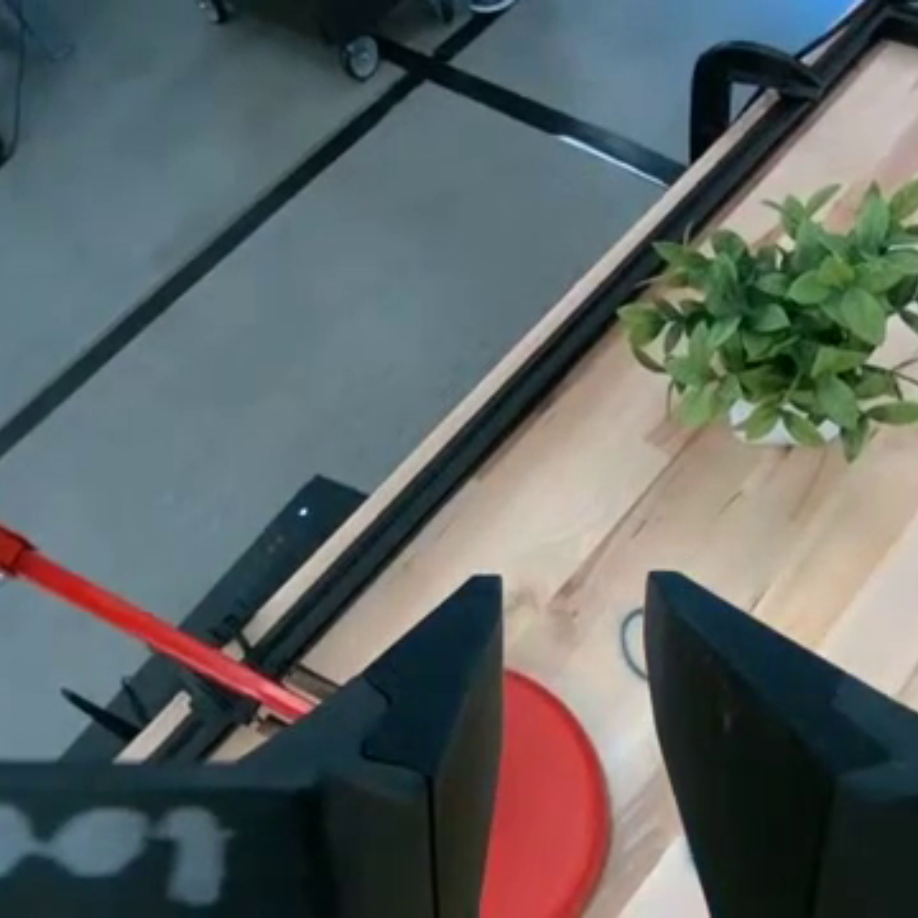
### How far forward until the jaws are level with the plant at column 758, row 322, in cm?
About 30.9 centimetres

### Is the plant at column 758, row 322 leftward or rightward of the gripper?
Right

